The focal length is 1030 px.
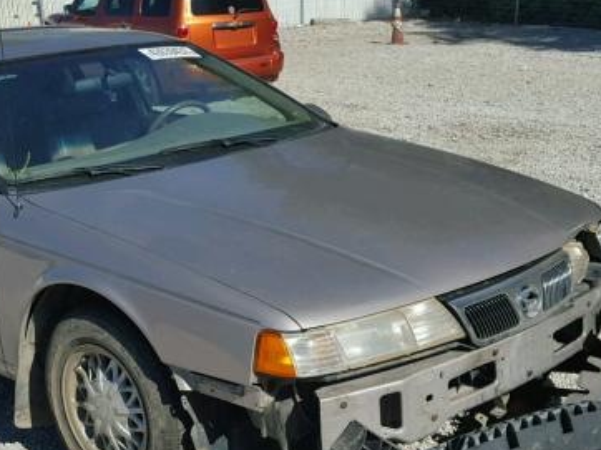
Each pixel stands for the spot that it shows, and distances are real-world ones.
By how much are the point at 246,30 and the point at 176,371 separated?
1133 centimetres

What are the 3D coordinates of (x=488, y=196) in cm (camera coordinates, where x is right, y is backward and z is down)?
(68, -380, -10)

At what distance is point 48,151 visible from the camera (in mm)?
3929

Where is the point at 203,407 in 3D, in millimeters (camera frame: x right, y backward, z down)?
(-299, -3149, 563)

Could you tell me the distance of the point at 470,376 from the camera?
10.2 feet

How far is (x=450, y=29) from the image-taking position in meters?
22.6

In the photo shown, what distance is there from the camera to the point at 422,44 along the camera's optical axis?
1994 cm

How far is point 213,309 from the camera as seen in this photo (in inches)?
118

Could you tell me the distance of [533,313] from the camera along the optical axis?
3250 millimetres

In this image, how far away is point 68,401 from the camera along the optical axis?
11.8ft

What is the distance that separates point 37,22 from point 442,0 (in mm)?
9826

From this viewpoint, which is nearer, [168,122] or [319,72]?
[168,122]

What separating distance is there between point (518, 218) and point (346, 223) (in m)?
0.62

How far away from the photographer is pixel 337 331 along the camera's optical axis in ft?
9.59

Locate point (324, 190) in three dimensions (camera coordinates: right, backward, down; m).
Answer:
(0.09, -3.74, -0.13)

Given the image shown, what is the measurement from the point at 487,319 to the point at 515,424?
1.10 ft

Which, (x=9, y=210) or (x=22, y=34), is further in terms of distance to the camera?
(x=22, y=34)

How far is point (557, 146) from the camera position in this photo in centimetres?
976

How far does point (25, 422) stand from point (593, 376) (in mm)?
1965

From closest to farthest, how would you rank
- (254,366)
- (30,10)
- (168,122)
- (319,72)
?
1. (254,366)
2. (168,122)
3. (319,72)
4. (30,10)

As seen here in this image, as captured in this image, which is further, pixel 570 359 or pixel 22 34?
pixel 22 34

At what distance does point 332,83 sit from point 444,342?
1199cm

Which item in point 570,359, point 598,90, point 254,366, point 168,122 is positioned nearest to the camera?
point 254,366
